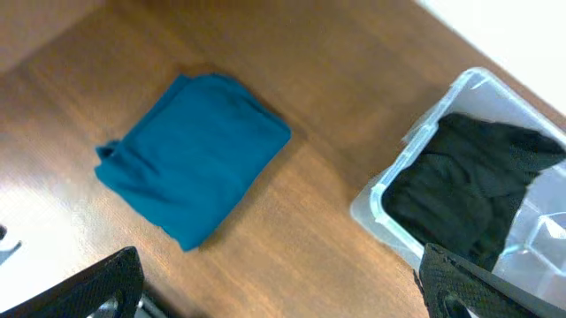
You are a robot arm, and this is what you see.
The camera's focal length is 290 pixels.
Input: Please give distance of the spot at column 196, row 55 from the spot at column 208, row 79. I need it in mm. Roughly is fine. Leave out the unit.
Output: 85
Input: Which of the spot at column 400, row 44 and the spot at column 494, row 81 is at the greater distance from the camera?
Output: spot at column 400, row 44
Input: Okay, the spot at column 403, row 159 versus the spot at column 196, row 55: which one's closer to the camera?
Output: spot at column 403, row 159
Input: Estimate, in the real 3D scene, the distance from the spot at column 32, row 74 to the spot at column 400, row 44. I need it in mm. Roughly is fine. Leave out the unit.
Output: 647
